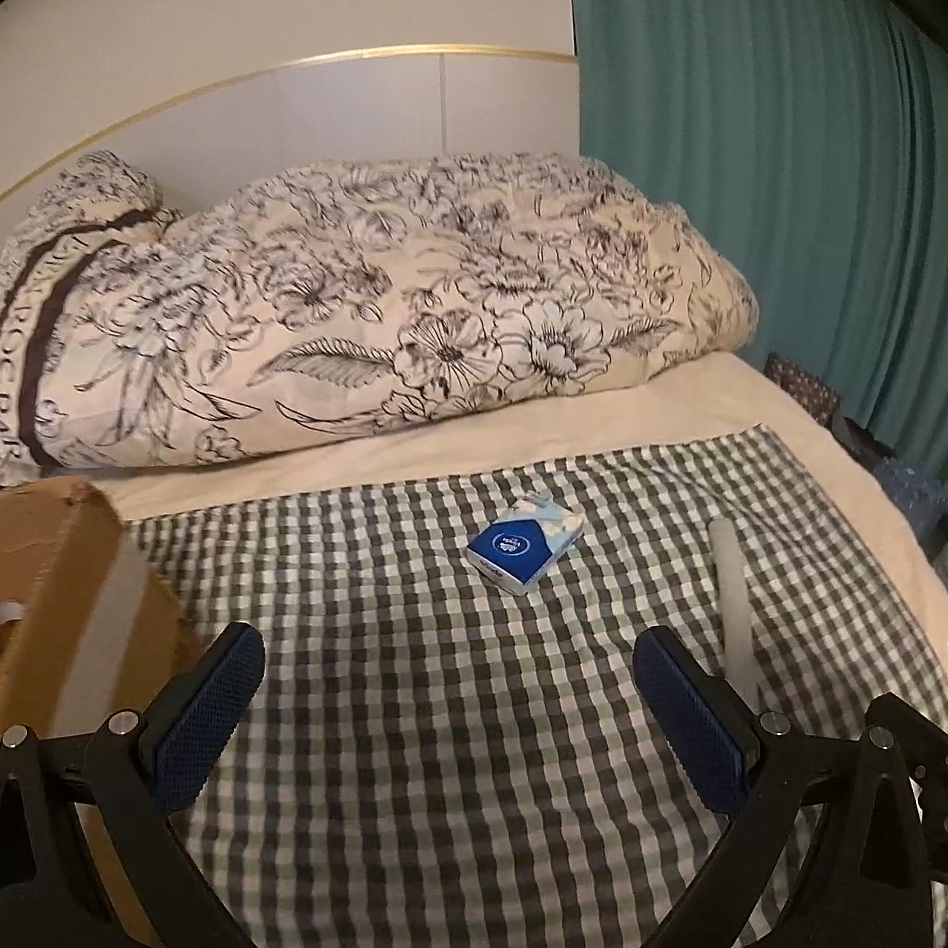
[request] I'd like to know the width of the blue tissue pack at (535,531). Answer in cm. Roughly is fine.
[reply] about 7 cm
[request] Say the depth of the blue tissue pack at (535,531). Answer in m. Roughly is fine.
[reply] about 0.31 m
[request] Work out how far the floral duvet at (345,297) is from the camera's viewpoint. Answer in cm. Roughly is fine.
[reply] about 39 cm
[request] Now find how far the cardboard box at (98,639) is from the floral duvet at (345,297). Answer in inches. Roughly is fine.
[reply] about 14 in
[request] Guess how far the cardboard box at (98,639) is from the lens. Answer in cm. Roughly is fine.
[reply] about 16 cm
